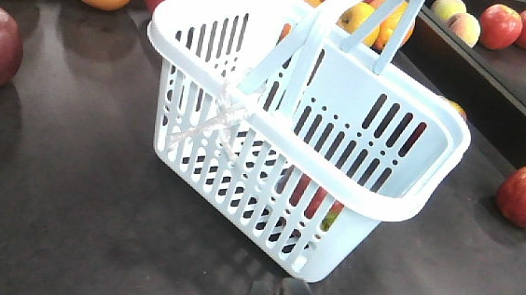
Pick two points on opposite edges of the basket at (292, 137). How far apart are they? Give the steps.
Physical size: about 28.6 cm
Edges: (155, 137), (469, 137)
Size in pixels = 469 - 155 = 314 px
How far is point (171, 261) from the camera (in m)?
0.41
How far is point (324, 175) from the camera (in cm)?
32.5
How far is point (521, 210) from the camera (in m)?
0.60
